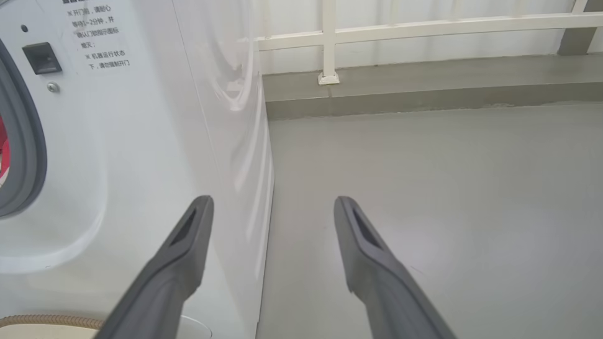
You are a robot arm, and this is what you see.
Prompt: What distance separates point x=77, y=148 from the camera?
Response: It's 0.253 meters away.

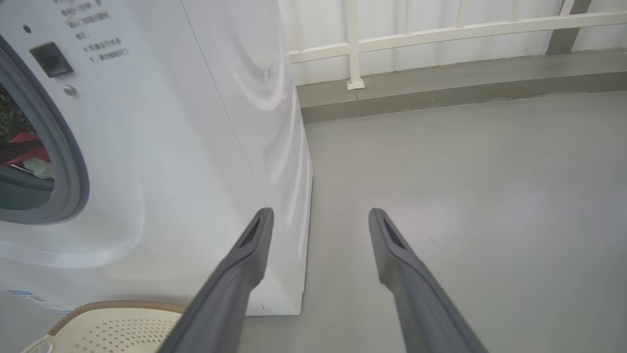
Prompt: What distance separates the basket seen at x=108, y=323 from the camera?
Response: It's 0.405 meters away.

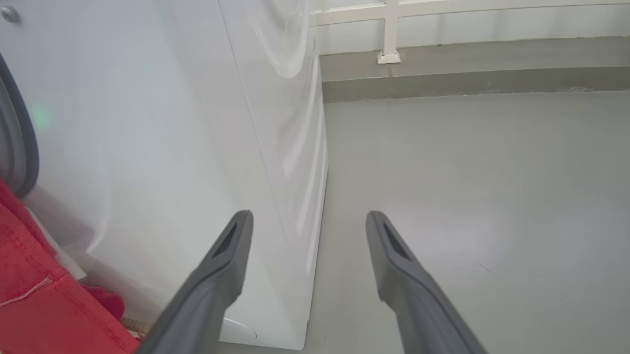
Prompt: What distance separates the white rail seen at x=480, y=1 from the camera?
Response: It's 0.833 meters away.

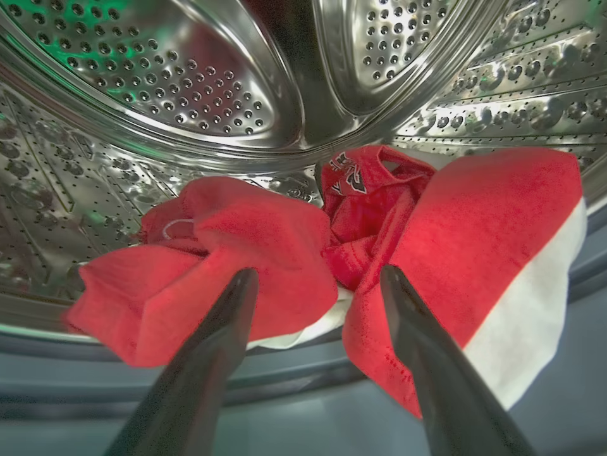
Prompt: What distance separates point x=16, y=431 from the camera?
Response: It's 0.123 meters away.

